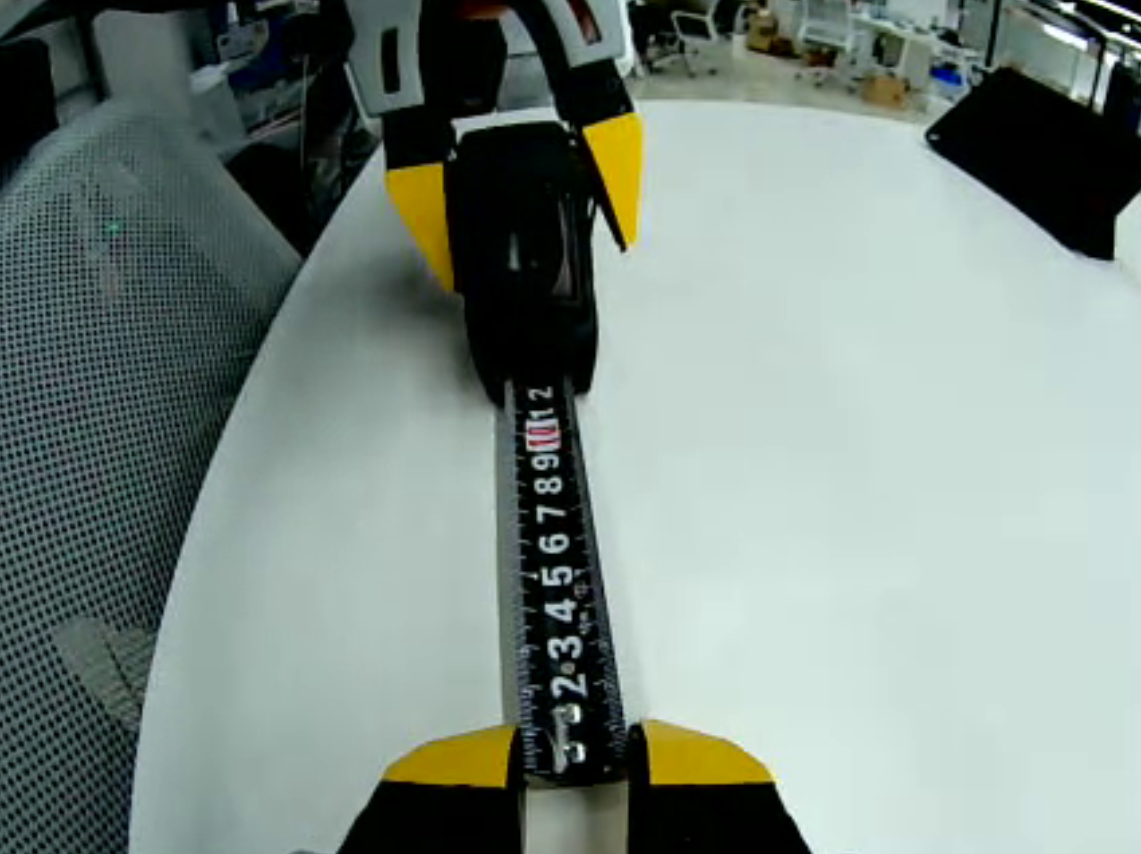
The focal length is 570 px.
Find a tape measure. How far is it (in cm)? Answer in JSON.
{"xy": [551, 567], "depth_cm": 14.7}
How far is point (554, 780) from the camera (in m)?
0.11
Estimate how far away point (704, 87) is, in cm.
287.6
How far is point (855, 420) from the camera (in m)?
0.19
